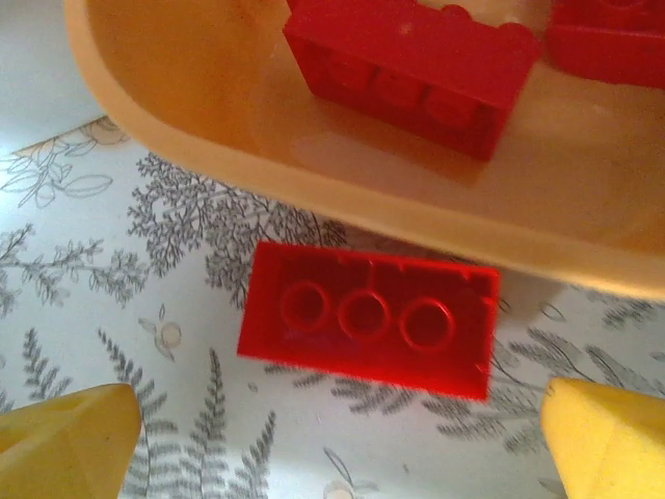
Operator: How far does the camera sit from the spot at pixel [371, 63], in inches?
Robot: It's 4.1 inches away.
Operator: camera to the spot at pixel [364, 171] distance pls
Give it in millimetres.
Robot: Somewhere near 130 millimetres.
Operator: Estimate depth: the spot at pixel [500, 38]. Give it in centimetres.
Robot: Somewhere near 9.7 centimetres.
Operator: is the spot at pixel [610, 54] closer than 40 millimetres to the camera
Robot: nope
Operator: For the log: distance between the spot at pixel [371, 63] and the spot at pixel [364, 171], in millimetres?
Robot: Best guess: 34 millimetres.
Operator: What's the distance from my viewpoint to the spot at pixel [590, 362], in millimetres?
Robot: The camera is 111 millimetres from the spot at pixel [590, 362].
